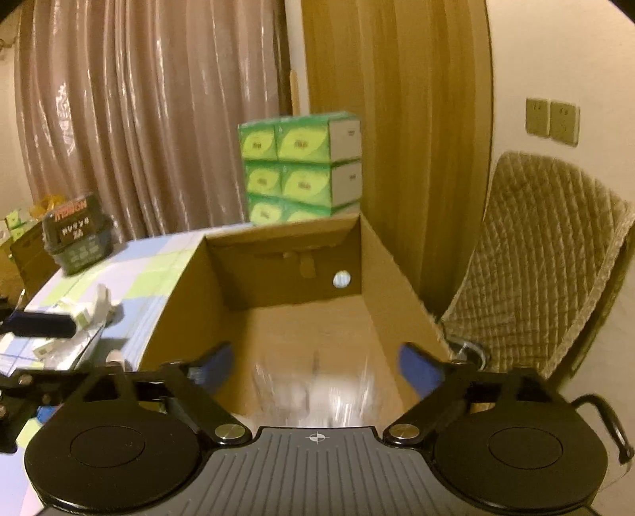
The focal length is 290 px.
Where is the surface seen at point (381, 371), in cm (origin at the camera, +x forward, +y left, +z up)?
(32.6, -7.5, -11.2)

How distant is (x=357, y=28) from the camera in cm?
50.2

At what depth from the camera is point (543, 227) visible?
0.482m

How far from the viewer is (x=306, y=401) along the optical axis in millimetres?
303

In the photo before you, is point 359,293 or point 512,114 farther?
point 512,114

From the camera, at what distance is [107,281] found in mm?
554

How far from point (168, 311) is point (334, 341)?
21.0 centimetres

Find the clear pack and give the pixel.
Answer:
(318,387)

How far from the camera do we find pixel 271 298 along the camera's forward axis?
0.433 meters

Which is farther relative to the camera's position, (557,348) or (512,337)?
(512,337)

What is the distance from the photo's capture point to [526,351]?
520 mm

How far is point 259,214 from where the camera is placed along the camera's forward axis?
2.208 feet

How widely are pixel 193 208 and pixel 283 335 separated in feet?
4.549

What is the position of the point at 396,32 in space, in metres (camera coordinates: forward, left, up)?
(0.511, -0.190, 0.573)

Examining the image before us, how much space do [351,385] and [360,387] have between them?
10 millimetres

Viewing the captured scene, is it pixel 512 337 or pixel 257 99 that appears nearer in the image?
pixel 512 337

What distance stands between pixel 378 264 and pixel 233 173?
4.431 ft

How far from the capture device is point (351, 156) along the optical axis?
1.676 feet
